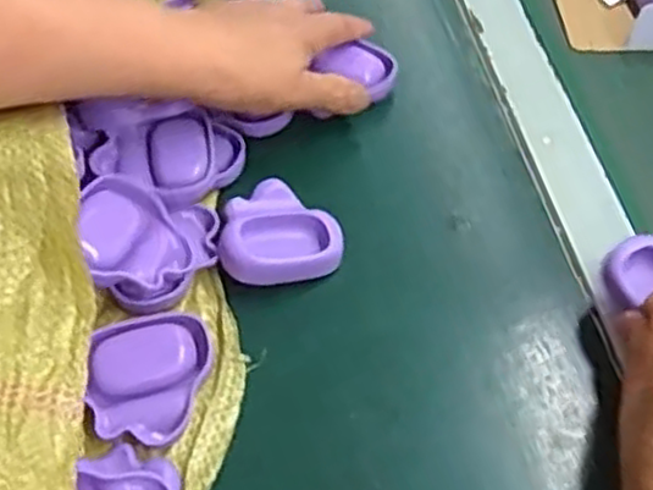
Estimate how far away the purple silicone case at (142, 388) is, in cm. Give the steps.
Endpoints: (149, 316), (150, 449)
True span: about 6.3 cm
Apparent span = sqrt((150 - 149)^2 + (449 - 316)^2) = 133 px
Focal length: about 830 px
Distance = focal length * true span / apparent span = 830 * 6.3 / 133 = 39.3 cm
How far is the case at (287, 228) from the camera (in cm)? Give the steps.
Endpoints: (217, 238), (344, 239)
True span: about 6.7 cm
Apparent span = sqrt((344 - 217)^2 + (239 - 238)^2) = 127 px
Distance = focal length * true span / apparent span = 830 * 6.7 / 127 = 43.8 cm
